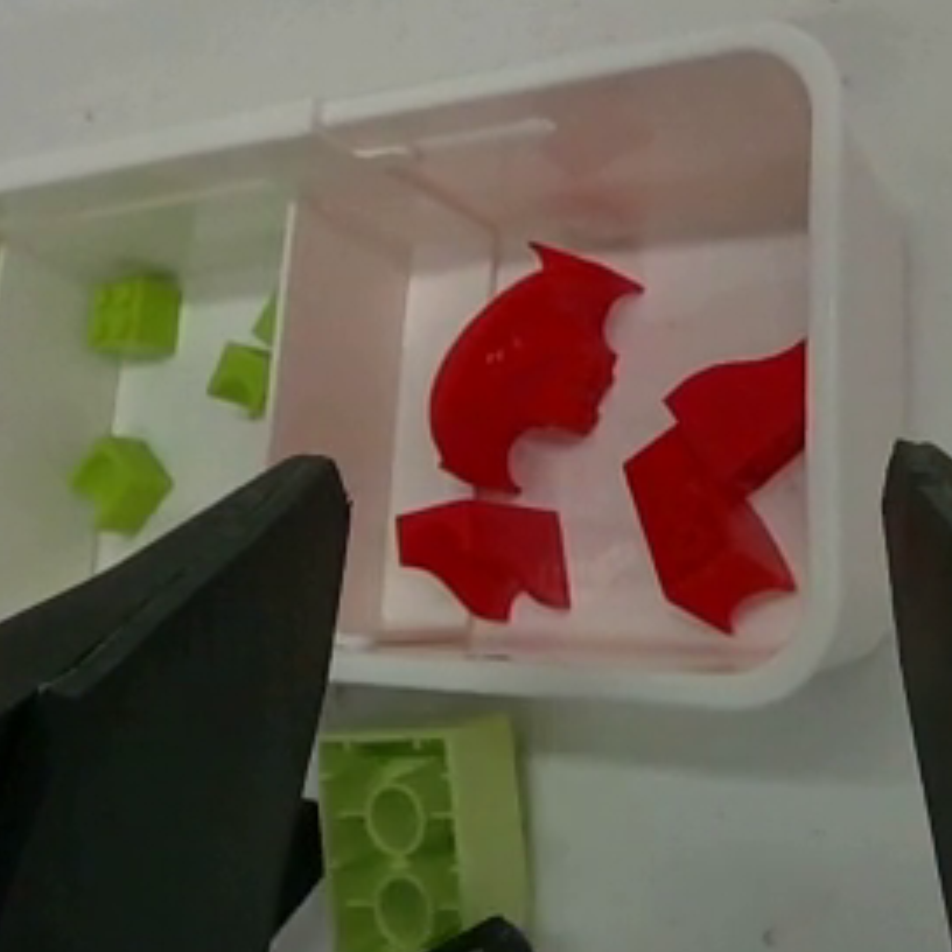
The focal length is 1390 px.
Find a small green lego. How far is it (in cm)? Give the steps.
Position in the image: (120, 474)
Opposite edges: (85, 455), (154, 510)
Span in the image = sqrt((154 - 85)^2 + (510 - 455)^2) = 88 px
Physical span: about 2.0 cm
Depth = focal length * physical span / span in the image = 1390 * 2.0 / 88 = 31.6 cm
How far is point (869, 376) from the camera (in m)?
0.21
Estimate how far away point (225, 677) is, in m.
0.11
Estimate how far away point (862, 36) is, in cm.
26.5
